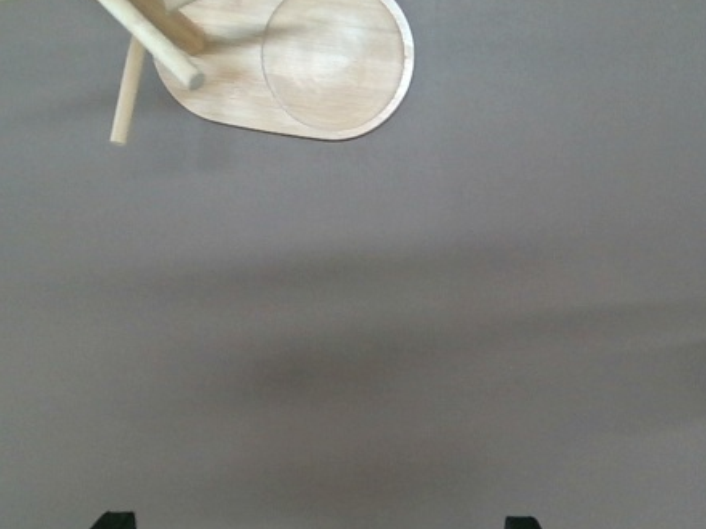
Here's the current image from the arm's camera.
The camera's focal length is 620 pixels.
straight-line distance the spot at pixel column 499, row 351 to the spot at pixel column 660, row 108 (millimetres): 259
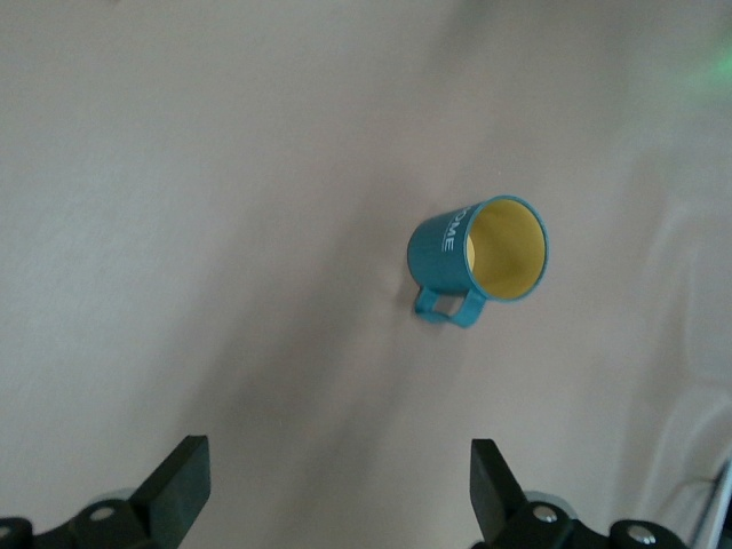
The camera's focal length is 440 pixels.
straight-line distance the spot at pixel column 581, row 398 to the spot at pixel column 154, row 55 (millimetres): 520
